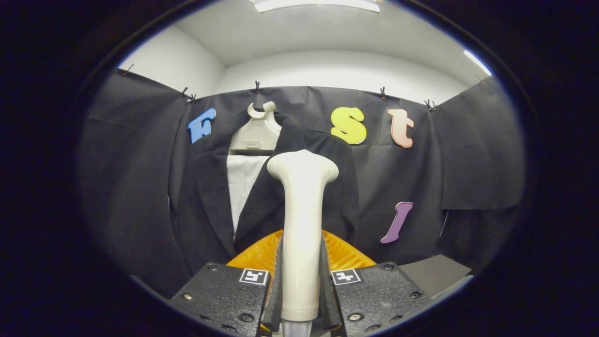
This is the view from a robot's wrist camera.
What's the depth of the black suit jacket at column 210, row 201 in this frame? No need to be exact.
It's roughly 25 centimeters from the lens.
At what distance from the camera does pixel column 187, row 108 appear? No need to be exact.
Its depth is about 85 centimeters.
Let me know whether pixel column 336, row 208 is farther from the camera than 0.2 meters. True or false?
true
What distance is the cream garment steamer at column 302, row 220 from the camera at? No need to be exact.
Somewhere near 12 centimeters.
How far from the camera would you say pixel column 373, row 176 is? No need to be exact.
71 centimeters or so.
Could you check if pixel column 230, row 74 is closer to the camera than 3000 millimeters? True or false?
true
